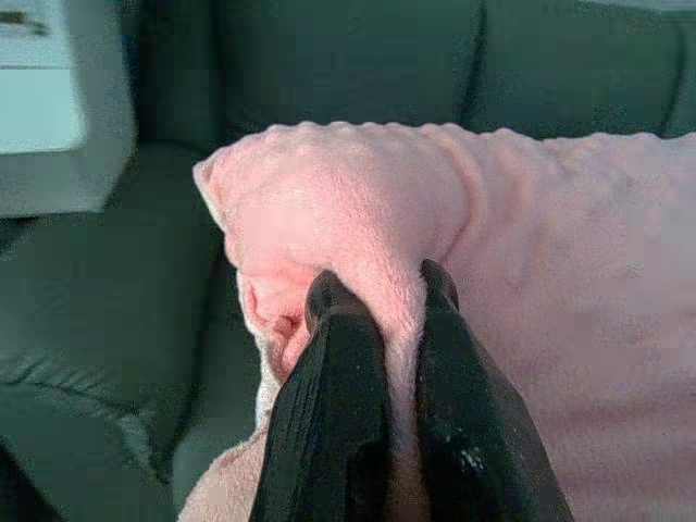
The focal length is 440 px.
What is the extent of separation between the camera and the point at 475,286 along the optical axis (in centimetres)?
11.9

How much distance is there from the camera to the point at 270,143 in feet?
0.490

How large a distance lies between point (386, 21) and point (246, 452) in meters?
0.967

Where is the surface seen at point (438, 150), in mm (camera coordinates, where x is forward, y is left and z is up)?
(136, -27, 34)

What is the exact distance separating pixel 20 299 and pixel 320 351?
1.810 feet

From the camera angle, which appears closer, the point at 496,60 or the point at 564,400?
the point at 564,400

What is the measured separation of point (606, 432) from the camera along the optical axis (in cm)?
9.5

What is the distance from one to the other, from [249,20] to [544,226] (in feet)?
2.974

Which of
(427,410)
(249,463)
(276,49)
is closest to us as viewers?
(427,410)

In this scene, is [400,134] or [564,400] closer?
[564,400]

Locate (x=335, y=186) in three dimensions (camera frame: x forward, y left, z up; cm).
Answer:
(9.5, 0.3, 1.6)

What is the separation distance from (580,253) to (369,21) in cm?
89.8

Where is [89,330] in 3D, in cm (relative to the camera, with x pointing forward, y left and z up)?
(48.7, 28.8, -7.6)

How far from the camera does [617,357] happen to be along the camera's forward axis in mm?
110

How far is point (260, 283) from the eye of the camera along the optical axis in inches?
4.81

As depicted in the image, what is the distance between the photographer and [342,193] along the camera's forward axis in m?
0.093

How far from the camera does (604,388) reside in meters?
0.103

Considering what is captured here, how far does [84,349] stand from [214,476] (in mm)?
462

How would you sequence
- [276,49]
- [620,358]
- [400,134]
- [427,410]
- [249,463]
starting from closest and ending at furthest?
1. [427,410]
2. [249,463]
3. [620,358]
4. [400,134]
5. [276,49]

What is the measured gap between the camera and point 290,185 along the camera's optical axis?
0.106 m

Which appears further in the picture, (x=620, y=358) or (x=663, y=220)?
(x=663, y=220)

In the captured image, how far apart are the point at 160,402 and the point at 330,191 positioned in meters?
0.495

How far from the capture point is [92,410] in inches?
18.48
